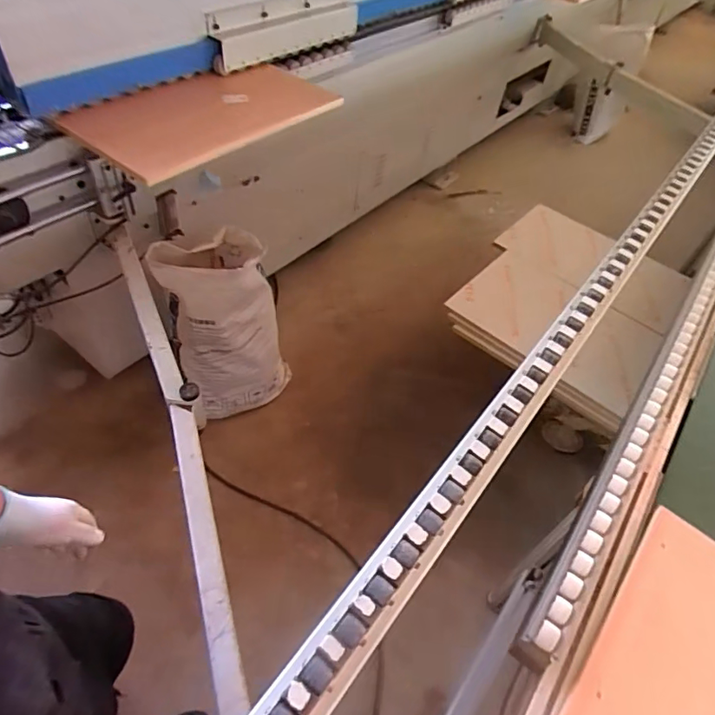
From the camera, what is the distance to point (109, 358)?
4.936 feet

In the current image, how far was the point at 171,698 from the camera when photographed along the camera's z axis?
116.8 centimetres

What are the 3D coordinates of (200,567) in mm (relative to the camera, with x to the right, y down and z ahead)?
(-238, 320, 771)

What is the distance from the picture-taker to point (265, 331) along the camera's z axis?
149.7cm

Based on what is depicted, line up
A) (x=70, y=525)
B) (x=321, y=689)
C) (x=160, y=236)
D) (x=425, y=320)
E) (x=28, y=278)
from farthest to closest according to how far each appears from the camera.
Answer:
(x=425, y=320), (x=160, y=236), (x=28, y=278), (x=70, y=525), (x=321, y=689)

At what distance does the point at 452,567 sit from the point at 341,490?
388 mm

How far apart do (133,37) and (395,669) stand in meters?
1.587

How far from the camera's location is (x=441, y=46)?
76.17 inches

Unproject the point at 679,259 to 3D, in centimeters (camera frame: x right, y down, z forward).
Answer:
(137.4, -41.6, 216.2)

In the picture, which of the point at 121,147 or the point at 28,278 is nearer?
the point at 121,147

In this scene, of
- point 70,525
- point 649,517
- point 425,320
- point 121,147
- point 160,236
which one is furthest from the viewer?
point 425,320

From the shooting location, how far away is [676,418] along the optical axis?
91.6cm

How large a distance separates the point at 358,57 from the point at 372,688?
1.823 meters

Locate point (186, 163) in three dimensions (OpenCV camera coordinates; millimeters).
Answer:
(-342, -387, 1013)

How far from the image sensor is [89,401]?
1660mm

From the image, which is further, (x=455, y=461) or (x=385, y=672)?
(x=385, y=672)

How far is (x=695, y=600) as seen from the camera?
0.681m

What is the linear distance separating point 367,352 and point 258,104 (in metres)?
0.939

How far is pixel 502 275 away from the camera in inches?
71.27

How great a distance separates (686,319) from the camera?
101.2cm

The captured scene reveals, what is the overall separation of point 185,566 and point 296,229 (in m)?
1.163

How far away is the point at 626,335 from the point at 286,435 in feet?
3.722
